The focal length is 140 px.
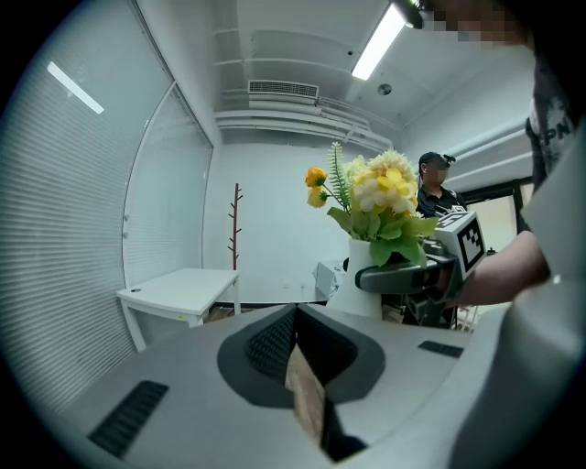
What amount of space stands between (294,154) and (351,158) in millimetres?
1064

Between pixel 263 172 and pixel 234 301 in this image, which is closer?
pixel 234 301

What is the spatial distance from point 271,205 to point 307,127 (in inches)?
52.15

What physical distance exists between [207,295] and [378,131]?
3.319 metres

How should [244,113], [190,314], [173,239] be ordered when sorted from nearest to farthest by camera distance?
[190,314], [173,239], [244,113]

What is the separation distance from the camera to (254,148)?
202.8 cm

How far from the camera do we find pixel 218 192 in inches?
75.95

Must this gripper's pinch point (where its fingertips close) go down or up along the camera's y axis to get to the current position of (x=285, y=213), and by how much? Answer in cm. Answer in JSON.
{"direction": "up", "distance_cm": 36.6}

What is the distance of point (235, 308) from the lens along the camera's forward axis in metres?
1.311

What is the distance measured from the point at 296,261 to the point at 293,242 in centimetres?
30.3

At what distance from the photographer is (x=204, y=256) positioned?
5.702 ft

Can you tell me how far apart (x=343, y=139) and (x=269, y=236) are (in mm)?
1986

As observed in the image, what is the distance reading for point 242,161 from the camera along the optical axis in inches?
78.67

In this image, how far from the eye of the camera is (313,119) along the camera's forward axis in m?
1.631

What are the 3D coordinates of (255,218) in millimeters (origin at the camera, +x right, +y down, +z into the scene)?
(-568, -239, 2027)

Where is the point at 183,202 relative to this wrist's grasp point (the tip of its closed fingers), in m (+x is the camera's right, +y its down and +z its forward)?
(-1.206, -0.396, 1.144)

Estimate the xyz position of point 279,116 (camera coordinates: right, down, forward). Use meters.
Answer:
(-0.196, -1.657, 1.595)

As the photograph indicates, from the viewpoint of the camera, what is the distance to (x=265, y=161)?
2.052m

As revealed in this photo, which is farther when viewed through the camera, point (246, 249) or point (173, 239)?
point (246, 249)

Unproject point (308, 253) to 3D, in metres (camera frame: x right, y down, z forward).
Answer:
(0.225, 0.297, 2.135)

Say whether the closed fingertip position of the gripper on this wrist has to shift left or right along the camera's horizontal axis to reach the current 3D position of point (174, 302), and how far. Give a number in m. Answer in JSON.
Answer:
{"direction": "left", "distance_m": 0.628}

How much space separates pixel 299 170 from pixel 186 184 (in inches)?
64.08

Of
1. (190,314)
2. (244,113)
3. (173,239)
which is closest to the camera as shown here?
(190,314)

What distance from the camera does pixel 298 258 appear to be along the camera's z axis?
6.939 feet

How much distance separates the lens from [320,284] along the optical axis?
2008mm

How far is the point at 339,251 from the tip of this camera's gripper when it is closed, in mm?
2240
